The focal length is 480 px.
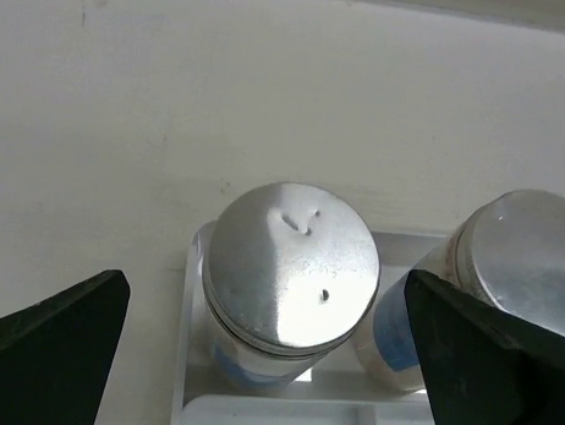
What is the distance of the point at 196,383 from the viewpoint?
0.243 m

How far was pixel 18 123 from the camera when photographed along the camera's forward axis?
0.336 metres

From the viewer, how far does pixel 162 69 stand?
1.229 feet

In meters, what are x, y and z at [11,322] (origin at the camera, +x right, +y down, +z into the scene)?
(-0.057, 0.023, 0.099)

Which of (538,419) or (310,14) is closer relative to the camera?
(538,419)

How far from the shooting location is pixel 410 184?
35.7 cm

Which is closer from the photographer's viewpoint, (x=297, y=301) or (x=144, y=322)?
(x=297, y=301)

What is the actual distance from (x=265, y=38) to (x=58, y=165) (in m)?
0.197

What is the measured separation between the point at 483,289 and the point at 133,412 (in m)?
0.202

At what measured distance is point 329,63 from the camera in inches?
15.78

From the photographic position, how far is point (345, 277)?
0.505ft

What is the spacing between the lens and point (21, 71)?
1.168 ft

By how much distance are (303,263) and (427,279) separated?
4.0 centimetres

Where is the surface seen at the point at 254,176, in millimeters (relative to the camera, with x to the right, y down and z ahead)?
(-20, -25, 341)

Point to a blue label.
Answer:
(243, 375)

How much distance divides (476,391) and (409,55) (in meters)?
0.373

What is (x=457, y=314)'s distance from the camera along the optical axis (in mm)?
106

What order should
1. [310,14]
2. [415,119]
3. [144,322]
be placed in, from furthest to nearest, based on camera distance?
[310,14], [415,119], [144,322]
